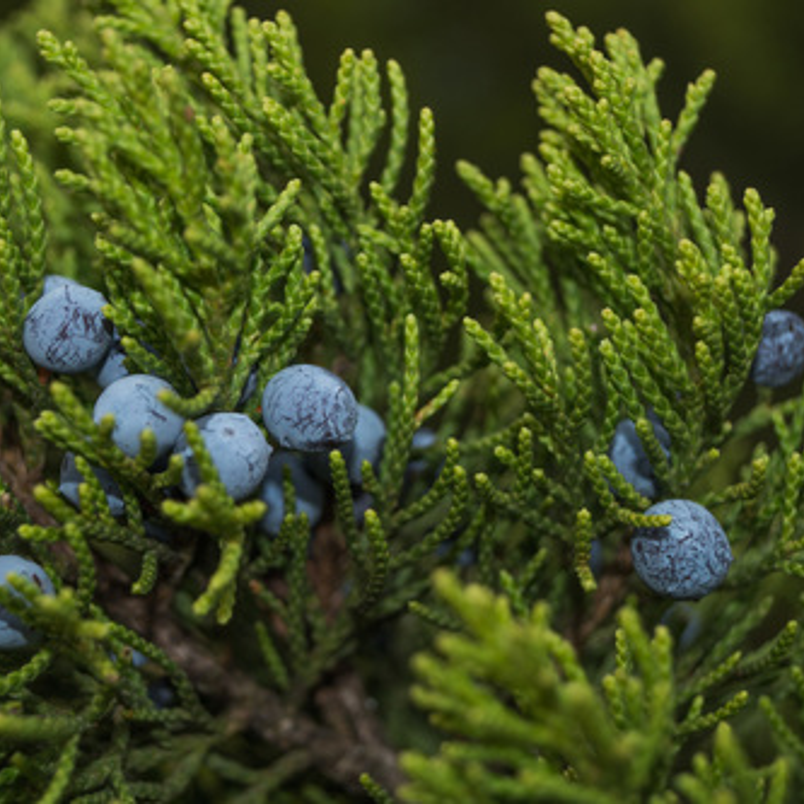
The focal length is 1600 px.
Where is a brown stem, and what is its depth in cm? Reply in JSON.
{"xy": [271, 713], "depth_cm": 13.4}
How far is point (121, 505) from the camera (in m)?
0.121
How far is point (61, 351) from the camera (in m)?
0.117
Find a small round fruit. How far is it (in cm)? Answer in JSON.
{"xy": [682, 551], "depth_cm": 11.6}
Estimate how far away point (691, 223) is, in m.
0.126
